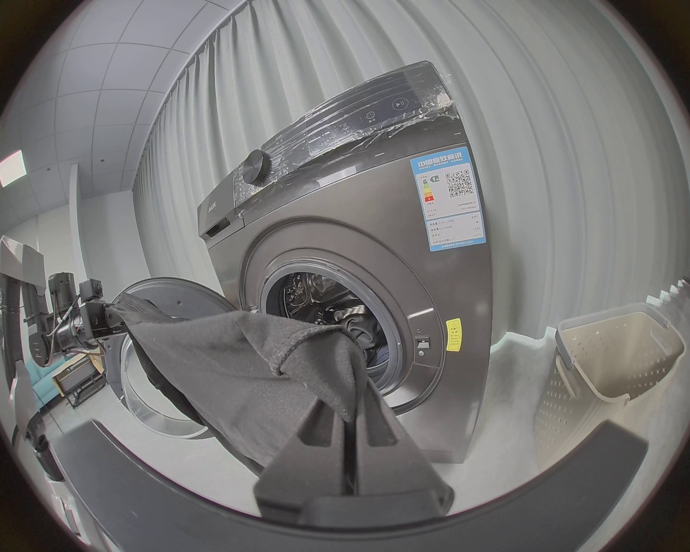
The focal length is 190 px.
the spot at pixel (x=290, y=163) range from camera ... 0.244 metres
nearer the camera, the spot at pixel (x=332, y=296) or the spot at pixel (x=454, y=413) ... The spot at pixel (x=454, y=413)
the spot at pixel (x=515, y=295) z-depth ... 0.636 metres
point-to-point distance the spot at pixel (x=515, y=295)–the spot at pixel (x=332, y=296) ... 0.791 metres
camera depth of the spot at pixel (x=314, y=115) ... 0.215 metres
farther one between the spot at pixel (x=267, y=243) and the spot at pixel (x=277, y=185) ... The spot at pixel (x=267, y=243)
